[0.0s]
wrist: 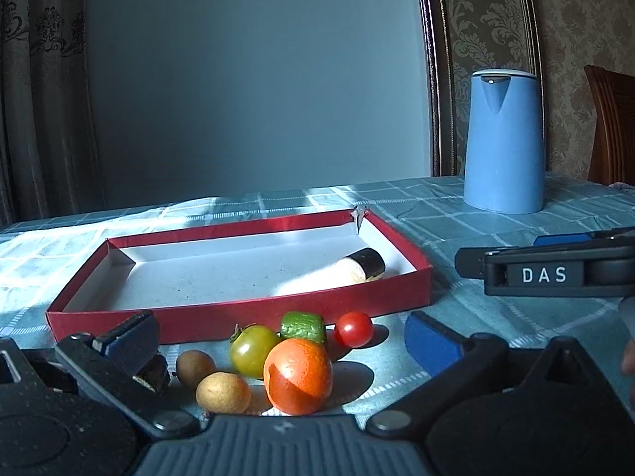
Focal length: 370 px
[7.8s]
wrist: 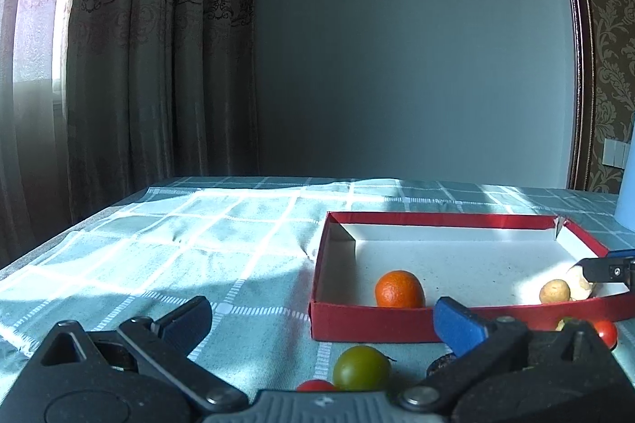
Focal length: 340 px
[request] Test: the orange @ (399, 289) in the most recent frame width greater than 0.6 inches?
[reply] yes
